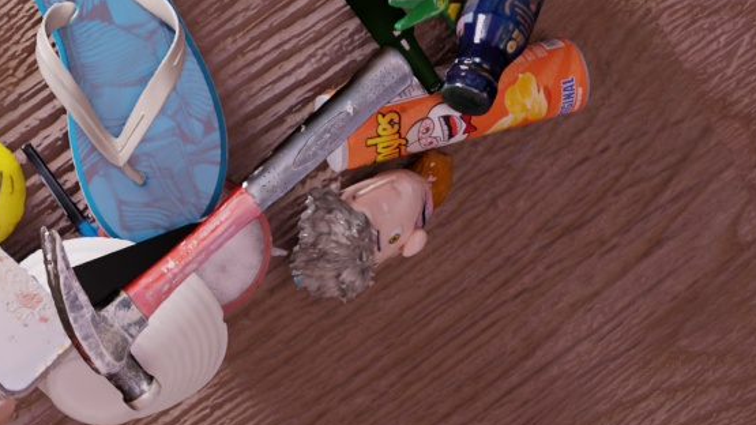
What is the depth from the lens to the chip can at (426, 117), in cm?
99.9
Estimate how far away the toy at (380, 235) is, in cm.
99.3
